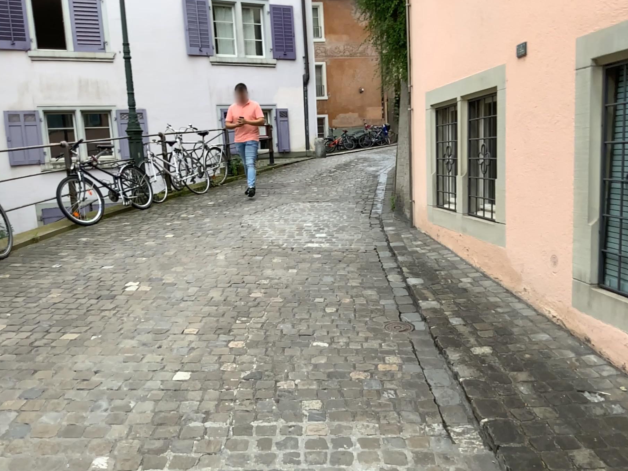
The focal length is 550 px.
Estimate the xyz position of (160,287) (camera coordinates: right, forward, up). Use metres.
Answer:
(-1.18, 4.21, -0.40)

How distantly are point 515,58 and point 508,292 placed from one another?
152 centimetres

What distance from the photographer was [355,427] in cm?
237

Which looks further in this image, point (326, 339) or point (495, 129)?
point (495, 129)

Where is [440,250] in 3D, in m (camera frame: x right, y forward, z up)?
(1.13, 4.96, -0.14)

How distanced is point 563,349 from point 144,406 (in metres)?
2.10

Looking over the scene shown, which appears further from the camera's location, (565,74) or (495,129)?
(495,129)

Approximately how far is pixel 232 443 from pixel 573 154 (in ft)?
7.30

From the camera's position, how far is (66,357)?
300 centimetres

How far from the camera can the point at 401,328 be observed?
3.35 m

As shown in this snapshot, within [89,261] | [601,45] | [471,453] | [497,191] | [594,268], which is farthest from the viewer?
[89,261]

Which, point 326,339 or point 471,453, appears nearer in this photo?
point 471,453

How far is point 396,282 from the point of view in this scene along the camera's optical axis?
4.20m

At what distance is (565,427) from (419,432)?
1.89 feet

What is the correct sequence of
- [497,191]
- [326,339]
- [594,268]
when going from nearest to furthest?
[594,268]
[326,339]
[497,191]

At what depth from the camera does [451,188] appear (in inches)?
195

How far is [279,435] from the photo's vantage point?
2305 millimetres

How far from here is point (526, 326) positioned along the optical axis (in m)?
3.17

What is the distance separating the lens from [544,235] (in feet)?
10.7

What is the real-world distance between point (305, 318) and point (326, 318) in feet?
0.44

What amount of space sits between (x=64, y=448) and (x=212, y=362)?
0.89 metres

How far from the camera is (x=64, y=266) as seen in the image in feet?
15.8

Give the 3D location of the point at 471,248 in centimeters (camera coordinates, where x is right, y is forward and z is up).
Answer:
(125, 438, -10)
